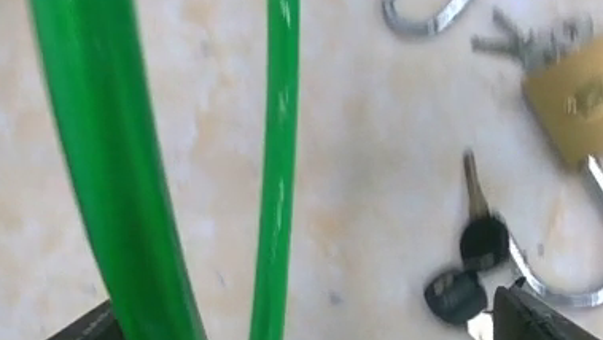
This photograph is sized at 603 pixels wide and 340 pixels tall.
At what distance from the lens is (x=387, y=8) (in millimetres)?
377

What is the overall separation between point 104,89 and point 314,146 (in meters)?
0.289

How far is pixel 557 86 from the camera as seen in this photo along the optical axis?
12.71 inches

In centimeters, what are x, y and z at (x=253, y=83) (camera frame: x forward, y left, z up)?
(39.4, 2.7, 4.8)

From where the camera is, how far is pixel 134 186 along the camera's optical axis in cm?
8.8

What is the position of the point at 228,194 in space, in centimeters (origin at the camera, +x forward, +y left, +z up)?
(37.8, 4.0, -1.4)

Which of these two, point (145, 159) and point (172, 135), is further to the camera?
point (172, 135)

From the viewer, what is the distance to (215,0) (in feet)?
1.385

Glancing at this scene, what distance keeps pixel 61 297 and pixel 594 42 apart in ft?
1.027

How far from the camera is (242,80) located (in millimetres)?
398

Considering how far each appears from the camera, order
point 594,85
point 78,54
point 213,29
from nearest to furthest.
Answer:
point 78,54 → point 594,85 → point 213,29

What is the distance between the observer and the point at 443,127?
0.349 meters

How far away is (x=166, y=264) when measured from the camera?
0.314ft

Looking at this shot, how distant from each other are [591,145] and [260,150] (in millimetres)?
169

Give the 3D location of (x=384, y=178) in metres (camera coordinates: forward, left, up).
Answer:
(0.351, -0.042, -0.005)

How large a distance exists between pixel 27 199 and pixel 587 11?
33.3 cm

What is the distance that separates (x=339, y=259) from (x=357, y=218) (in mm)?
23

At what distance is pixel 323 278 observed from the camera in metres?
0.345

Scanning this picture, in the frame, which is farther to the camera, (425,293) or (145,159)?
(425,293)

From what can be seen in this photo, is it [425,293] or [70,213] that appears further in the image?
[70,213]

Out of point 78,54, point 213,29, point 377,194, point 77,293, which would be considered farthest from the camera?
point 213,29

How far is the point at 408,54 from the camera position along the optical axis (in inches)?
14.51
